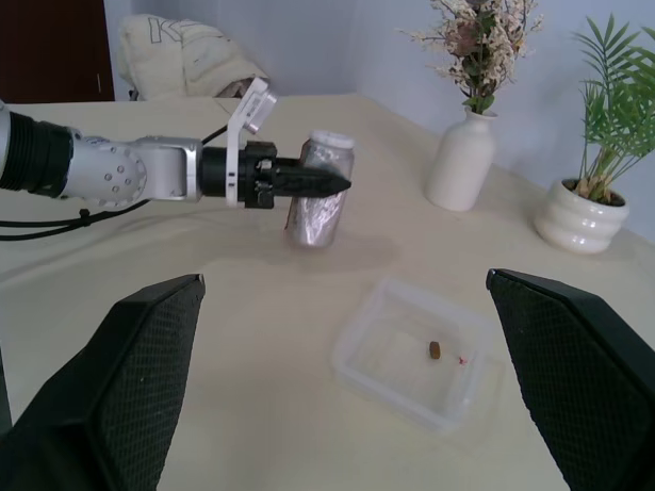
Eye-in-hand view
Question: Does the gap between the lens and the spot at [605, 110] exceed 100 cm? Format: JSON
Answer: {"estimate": false}

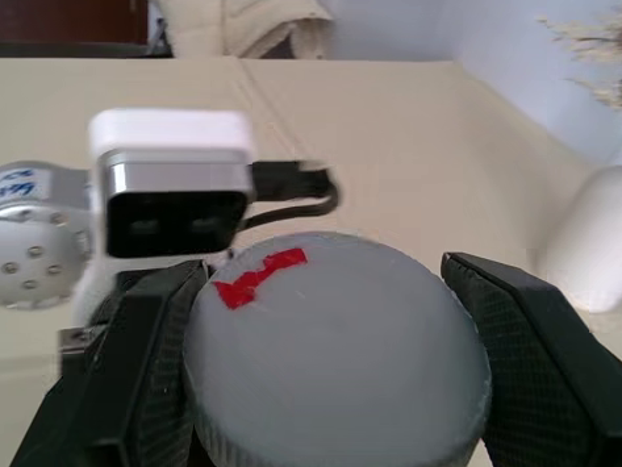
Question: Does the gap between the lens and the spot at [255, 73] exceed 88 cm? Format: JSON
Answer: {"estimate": false}

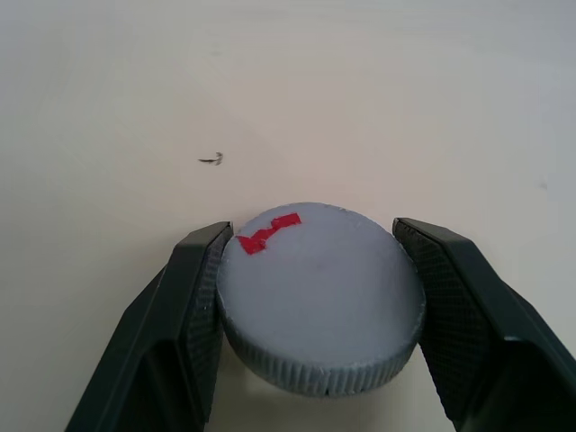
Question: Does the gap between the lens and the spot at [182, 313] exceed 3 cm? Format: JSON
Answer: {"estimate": true}

